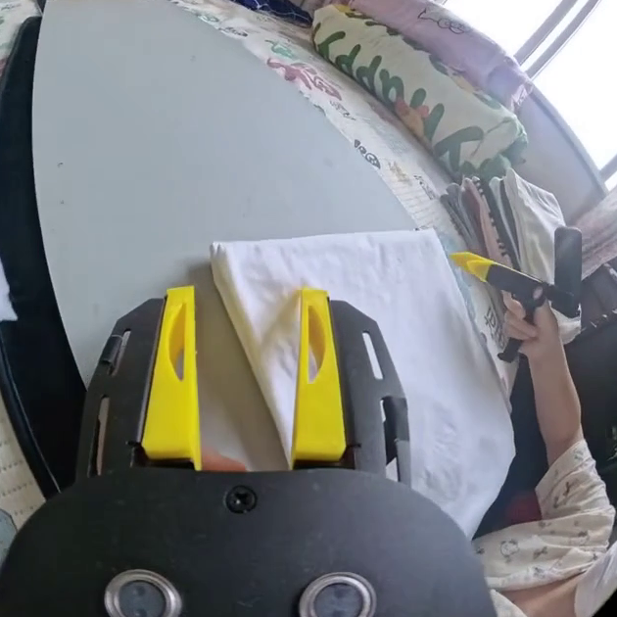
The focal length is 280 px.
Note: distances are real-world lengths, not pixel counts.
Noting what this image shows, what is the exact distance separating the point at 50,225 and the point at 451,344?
1.656 feet

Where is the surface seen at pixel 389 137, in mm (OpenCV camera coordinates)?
(289, -542, 785)

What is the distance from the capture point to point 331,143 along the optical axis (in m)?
0.50

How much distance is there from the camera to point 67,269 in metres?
0.17

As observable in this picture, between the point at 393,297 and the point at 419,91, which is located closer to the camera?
the point at 393,297

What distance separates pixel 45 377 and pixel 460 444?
44.7 cm

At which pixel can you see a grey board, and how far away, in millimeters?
(166, 127), 284 millimeters

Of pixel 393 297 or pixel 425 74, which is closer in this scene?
pixel 393 297

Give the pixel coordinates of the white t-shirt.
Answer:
(382, 333)

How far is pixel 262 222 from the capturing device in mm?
306

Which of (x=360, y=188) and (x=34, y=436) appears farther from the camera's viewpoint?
(x=360, y=188)

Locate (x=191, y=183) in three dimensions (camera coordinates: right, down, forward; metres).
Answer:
(-0.129, -0.142, 0.271)

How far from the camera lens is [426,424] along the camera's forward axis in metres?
0.29

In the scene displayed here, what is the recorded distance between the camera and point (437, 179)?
856mm

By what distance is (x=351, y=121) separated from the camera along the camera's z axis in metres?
0.66

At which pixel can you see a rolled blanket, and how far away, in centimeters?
(421, 88), 89.5 centimeters

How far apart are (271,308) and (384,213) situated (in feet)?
1.14

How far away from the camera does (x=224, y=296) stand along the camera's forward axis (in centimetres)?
22.1

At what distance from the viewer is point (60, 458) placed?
0.406ft

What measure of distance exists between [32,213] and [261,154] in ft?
1.03
